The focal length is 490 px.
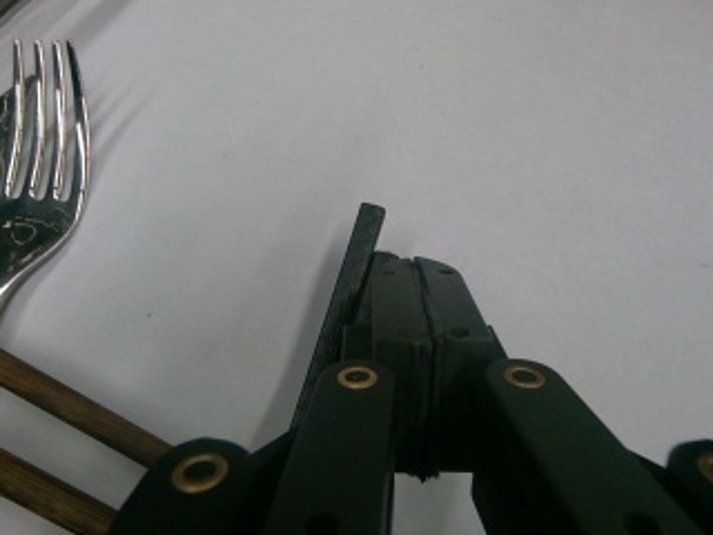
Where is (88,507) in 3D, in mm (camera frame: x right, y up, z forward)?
(-52, -47, 95)

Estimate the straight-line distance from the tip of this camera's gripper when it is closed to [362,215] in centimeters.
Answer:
3.3

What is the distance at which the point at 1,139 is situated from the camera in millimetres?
140

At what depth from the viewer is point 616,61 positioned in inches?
6.77

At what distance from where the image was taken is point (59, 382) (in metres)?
0.106

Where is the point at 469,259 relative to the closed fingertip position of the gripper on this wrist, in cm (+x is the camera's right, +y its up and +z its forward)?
(1.9, 1.0, 2.0)

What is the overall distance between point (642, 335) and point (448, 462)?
8.2 centimetres

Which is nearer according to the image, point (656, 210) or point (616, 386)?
point (616, 386)

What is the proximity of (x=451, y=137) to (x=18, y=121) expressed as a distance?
0.426 feet

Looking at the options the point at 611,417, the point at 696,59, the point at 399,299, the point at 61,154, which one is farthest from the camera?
the point at 696,59

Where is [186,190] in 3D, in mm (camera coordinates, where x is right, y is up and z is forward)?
(-48, 22, 139)

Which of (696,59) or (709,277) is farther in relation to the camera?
(696,59)

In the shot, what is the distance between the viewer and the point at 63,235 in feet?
0.424

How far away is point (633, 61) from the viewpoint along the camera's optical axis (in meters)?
0.173

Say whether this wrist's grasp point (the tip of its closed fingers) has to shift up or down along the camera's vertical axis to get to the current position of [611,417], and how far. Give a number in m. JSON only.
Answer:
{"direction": "down", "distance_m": 0.029}

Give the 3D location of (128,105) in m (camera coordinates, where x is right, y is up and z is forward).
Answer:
(-0.071, 0.050, 0.151)

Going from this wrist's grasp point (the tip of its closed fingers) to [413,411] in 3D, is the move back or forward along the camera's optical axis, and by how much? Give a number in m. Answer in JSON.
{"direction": "back", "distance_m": 0.039}

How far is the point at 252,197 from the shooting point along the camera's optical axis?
5.46 inches

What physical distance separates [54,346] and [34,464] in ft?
0.087

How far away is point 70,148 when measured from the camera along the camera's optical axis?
142 mm

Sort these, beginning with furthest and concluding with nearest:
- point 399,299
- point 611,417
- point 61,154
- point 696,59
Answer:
point 696,59
point 61,154
point 611,417
point 399,299

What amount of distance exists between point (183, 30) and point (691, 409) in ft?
0.627

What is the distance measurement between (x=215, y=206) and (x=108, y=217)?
1.13 inches

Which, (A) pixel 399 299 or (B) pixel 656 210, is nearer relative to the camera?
(A) pixel 399 299

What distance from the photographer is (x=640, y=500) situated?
0.047 metres

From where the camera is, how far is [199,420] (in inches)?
4.39
